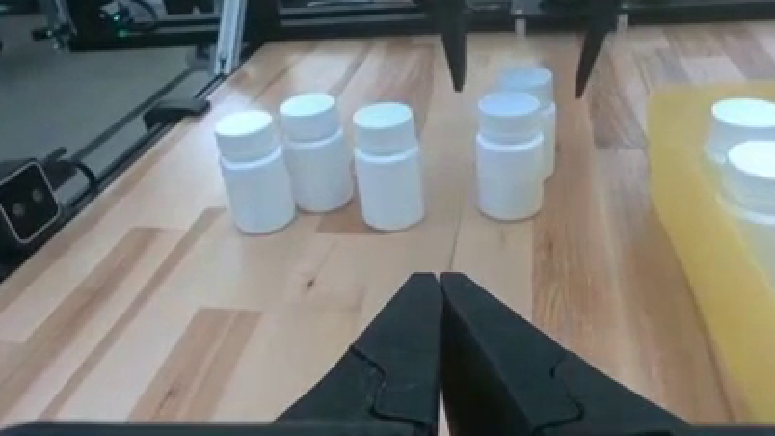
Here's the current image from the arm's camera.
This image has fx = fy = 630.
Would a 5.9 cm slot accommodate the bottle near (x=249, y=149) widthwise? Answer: yes
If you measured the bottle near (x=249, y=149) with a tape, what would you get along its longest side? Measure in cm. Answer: 7.7 cm
